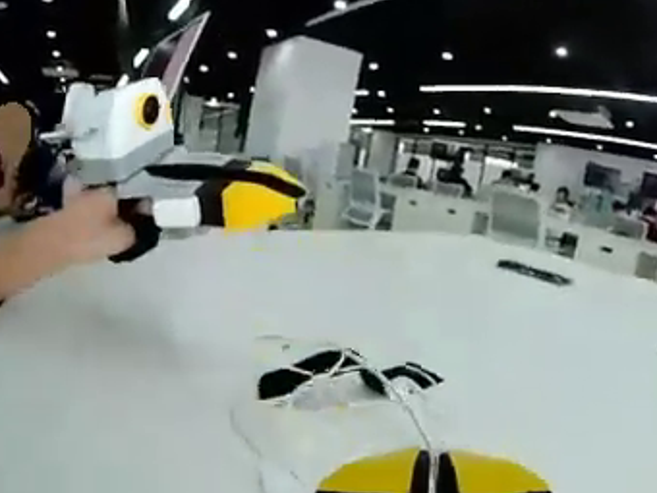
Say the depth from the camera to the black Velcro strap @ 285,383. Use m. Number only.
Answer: 0.260
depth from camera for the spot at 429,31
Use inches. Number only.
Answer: 167.7
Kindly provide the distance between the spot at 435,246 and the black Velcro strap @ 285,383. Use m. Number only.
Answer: 0.676
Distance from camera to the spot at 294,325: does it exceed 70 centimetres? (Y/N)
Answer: N
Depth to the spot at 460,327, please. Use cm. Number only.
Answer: 39.4
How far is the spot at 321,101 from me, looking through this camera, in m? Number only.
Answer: 4.970
